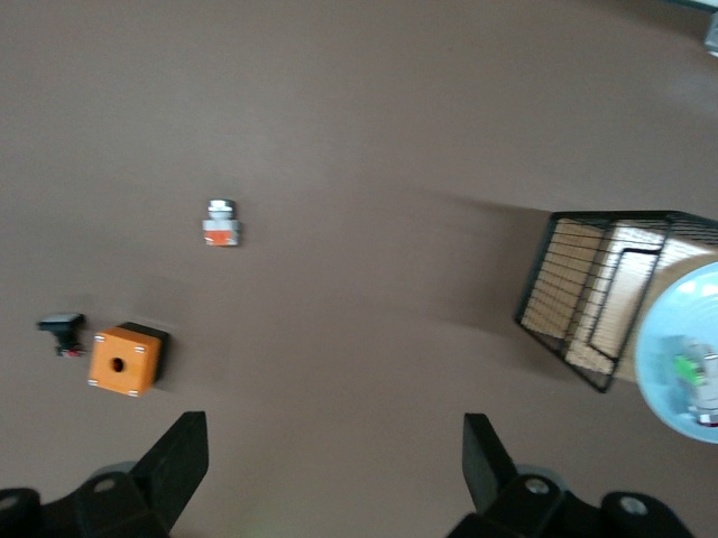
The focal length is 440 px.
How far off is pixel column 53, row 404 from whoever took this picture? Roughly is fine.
670 mm

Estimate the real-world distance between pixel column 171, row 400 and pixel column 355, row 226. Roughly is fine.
383 mm

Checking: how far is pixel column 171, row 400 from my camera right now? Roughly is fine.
654 mm

